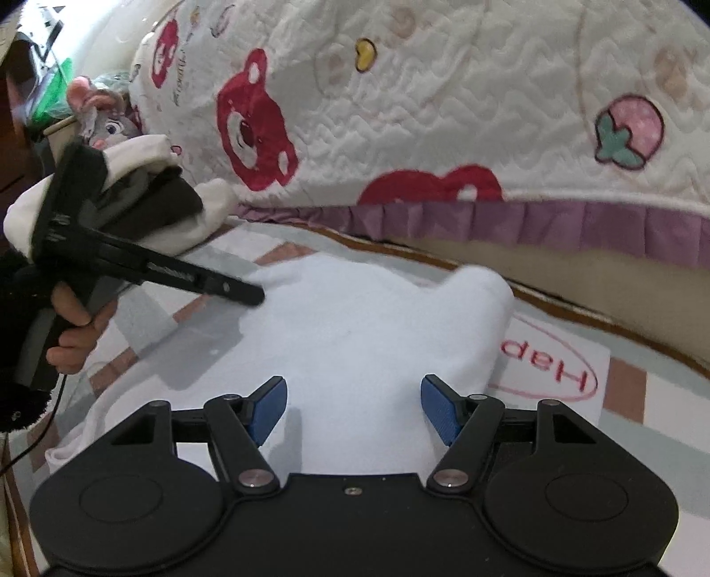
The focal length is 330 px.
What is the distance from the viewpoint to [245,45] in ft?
1.268

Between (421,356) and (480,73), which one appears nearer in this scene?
(421,356)

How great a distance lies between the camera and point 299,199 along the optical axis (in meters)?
0.495

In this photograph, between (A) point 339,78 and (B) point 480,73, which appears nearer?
(B) point 480,73

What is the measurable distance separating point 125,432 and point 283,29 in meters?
0.492

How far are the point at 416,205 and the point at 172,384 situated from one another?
0.310 metres

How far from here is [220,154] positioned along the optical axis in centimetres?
59.9

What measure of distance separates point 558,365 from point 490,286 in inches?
4.47

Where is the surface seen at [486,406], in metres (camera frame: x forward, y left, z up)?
(0.090, -0.040, -0.029)

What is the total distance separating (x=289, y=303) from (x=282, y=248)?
263 millimetres

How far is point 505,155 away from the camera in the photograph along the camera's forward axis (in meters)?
0.267

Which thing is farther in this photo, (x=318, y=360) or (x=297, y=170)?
(x=297, y=170)

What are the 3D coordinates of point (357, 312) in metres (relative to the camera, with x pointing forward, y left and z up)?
(0.205, -0.003, -0.003)

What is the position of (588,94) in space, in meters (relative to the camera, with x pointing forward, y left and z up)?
(0.181, -0.198, 0.179)

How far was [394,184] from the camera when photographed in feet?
1.213

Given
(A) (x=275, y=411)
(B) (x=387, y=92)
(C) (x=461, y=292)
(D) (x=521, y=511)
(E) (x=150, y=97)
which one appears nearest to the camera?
(D) (x=521, y=511)

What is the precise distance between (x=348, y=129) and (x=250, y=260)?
0.720ft

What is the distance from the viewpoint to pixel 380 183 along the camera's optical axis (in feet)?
1.252

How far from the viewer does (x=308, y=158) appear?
440mm

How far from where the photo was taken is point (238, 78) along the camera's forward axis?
436 mm

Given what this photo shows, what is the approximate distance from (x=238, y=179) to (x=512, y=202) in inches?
20.52

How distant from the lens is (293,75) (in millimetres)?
368

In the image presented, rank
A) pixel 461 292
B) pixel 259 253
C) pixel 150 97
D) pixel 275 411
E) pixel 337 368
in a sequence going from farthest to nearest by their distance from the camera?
pixel 150 97
pixel 259 253
pixel 461 292
pixel 337 368
pixel 275 411
